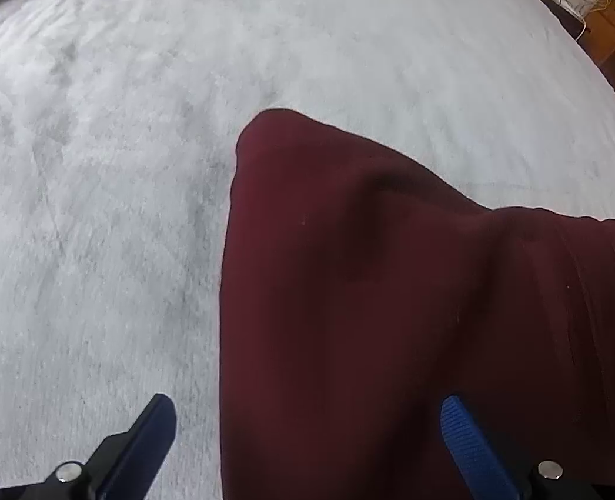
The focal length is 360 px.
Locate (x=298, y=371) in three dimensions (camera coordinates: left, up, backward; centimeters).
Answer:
(0.3, -4.4, -12.5)

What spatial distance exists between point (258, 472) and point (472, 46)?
554mm

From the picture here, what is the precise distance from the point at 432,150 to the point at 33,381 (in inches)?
12.83

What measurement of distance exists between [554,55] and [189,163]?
0.73m

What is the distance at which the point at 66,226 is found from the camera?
0.605ft

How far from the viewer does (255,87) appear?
11.28 inches

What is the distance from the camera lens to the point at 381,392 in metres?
0.12

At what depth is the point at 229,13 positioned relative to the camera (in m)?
0.36

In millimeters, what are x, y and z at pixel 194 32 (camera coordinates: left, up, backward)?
(118, 237, -323)

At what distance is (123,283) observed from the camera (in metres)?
0.18

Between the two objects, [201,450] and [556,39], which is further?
[556,39]

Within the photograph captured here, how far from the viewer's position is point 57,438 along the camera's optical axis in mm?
130

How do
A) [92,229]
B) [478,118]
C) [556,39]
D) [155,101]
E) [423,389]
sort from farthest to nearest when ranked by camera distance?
[556,39]
[478,118]
[155,101]
[92,229]
[423,389]

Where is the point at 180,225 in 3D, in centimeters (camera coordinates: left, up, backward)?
(7.3, 1.5, -20.2)

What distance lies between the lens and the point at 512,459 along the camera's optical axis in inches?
2.65

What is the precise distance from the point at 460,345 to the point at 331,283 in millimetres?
58

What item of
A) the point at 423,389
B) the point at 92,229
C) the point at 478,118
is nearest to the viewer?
the point at 423,389

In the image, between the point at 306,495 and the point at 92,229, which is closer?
the point at 306,495

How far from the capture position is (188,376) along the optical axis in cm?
16.2

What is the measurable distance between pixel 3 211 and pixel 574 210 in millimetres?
492

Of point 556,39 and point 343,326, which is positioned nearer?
point 343,326

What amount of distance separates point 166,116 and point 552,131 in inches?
16.85

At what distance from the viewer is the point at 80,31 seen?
29.3cm
